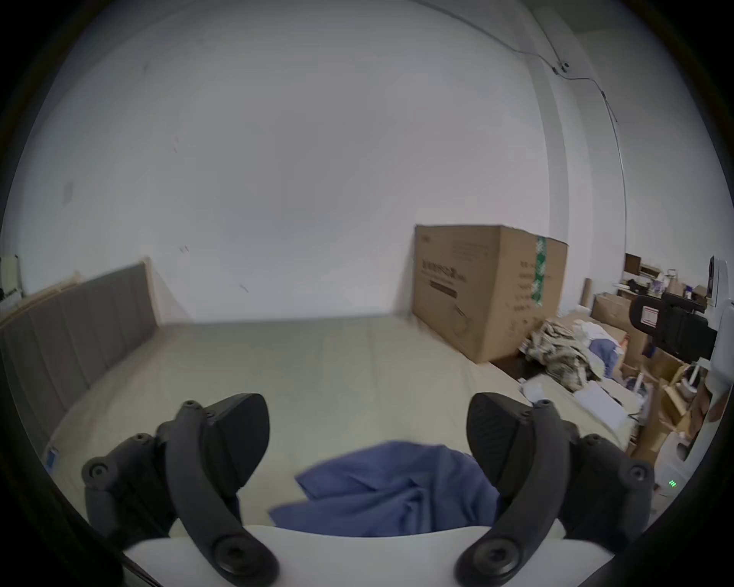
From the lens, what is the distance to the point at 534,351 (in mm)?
638

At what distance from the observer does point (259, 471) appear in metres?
0.30

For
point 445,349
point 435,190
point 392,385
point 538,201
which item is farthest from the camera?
point 538,201

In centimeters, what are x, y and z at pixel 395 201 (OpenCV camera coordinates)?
(14.7, -49.3, 107.7)

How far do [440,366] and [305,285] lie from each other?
0.74m

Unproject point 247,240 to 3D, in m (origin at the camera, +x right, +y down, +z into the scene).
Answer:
(-0.590, -0.262, 0.940)

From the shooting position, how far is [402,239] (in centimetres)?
114.8

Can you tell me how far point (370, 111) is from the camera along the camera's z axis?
2.925 ft

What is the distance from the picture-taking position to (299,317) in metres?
1.11

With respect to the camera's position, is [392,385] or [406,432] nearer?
[406,432]

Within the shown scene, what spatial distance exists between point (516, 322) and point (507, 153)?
1.31 meters

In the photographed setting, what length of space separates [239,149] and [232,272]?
632 millimetres

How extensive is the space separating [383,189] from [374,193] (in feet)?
0.19

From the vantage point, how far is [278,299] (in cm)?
105.7

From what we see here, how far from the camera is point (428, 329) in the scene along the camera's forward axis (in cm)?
101.9

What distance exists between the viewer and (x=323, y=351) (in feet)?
2.60

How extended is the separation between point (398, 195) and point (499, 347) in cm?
88.3

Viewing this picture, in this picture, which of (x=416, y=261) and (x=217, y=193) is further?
(x=416, y=261)

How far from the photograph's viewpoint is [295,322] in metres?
1.05

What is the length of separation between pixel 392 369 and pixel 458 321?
1.161 ft

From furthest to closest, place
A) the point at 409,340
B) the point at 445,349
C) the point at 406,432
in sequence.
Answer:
the point at 409,340, the point at 445,349, the point at 406,432

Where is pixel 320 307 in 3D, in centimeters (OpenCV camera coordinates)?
(-24.9, 6.7, 112.5)

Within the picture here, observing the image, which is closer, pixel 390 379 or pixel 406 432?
pixel 406 432
